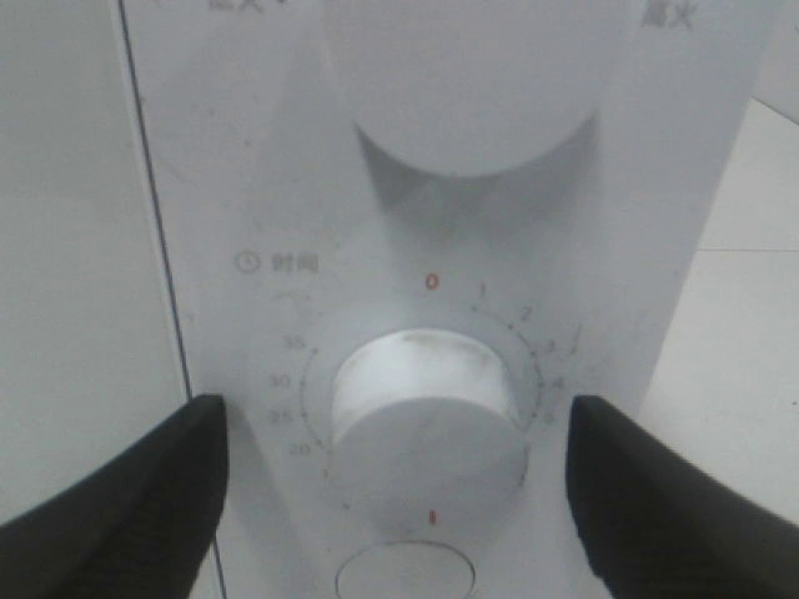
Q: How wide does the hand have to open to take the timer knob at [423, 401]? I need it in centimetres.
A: Probably around 3.4 cm.
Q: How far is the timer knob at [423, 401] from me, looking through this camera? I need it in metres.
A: Its depth is about 0.105 m.
